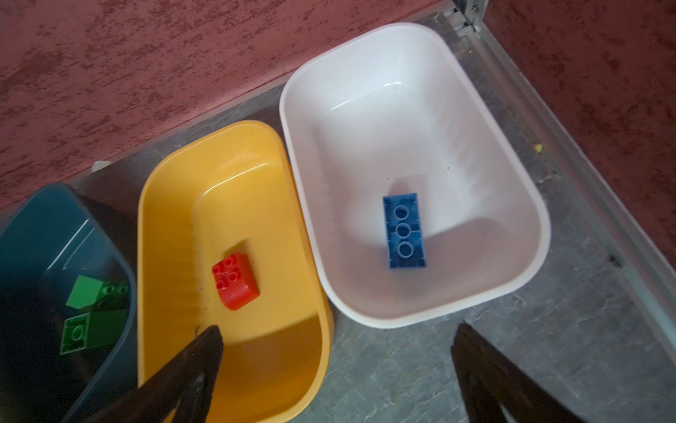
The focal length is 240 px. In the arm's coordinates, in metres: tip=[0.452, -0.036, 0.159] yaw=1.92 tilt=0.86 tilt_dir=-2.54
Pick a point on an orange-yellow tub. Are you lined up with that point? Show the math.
Orange-yellow tub: at (219, 198)
Going straight down, the gripper lands at: (361, 324)
Gap right in the image ≈ -0.181 m
Gap up in the image ≈ 0.125 m
Image right, in the arm's axes = (cos(yaw), sin(yaw)) = (cos(1.92), sin(1.92)) = (-0.342, 0.940)
Image up, in the arm's axes = (-sin(yaw), cos(yaw)) = (-0.940, -0.342)
Move = gap right × image right + gap up × image up = -0.181 × (-0.342, 0.940) + 0.125 × (-0.940, -0.342) = (-0.056, -0.213) m
New position = tip + move = (0.452, -0.036) + (-0.056, -0.213) = (0.396, -0.249) m
Length of the move = √((-0.056)² + (-0.213)²) = 0.220 m
Lined up (within 0.02 m)? 0.220 ≥ 0.02, so no
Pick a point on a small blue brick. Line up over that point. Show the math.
Small blue brick: at (402, 216)
Going straight down, the gripper lands at: (361, 324)
Gap right in the image ≈ 0.035 m
Gap up in the image ≈ 0.082 m
Image right, in the arm's axes = (cos(yaw), sin(yaw)) = (cos(1.92), sin(1.92)) = (-0.342, 0.940)
Image up, in the arm's axes = (-sin(yaw), cos(yaw)) = (-0.940, -0.342)
Move = gap right × image right + gap up × image up = 0.035 × (-0.342, 0.940) + 0.082 × (-0.940, -0.342) = (-0.089, 0.005) m
New position = tip + move = (0.452, -0.036) + (-0.089, 0.005) = (0.363, -0.031) m
Length of the move = √((-0.089)² + 0.005²) = 0.089 m
Lined up before moving (within 0.02 m)? 0.089 ≥ 0.02, so no
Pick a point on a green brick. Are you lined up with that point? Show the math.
Green brick: at (92, 329)
Going straight down, the gripper lands at: (361, 324)
Gap right in the image ≈ -0.282 m
Gap up in the image ≈ -0.012 m
Image right, in the arm's axes = (cos(yaw), sin(yaw)) = (cos(1.92), sin(1.92)) = (-0.342, 0.940)
Image up, in the arm's axes = (-sin(yaw), cos(yaw)) = (-0.940, -0.342)
Move = gap right × image right + gap up × image up = -0.282 × (-0.342, 0.940) + (-0.012) × (-0.940, -0.342) = (0.108, -0.261) m
New position = tip + move = (0.452, -0.036) + (0.108, -0.261) = (0.560, -0.297) m
Length of the move = √(0.108² + (-0.261)²) = 0.282 m
Lined up (within 0.02 m)? 0.282 ≥ 0.02, so no
